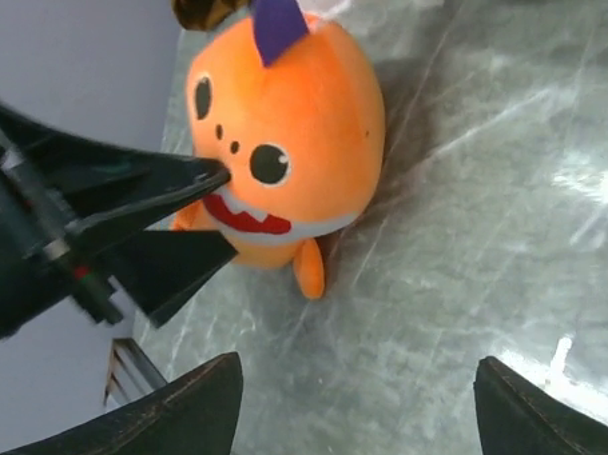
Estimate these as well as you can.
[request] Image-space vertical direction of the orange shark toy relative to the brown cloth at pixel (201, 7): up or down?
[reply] down
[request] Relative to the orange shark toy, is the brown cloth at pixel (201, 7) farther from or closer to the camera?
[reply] farther
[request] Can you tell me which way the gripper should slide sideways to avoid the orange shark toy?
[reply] right
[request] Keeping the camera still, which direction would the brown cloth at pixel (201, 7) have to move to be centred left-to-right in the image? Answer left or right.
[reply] right
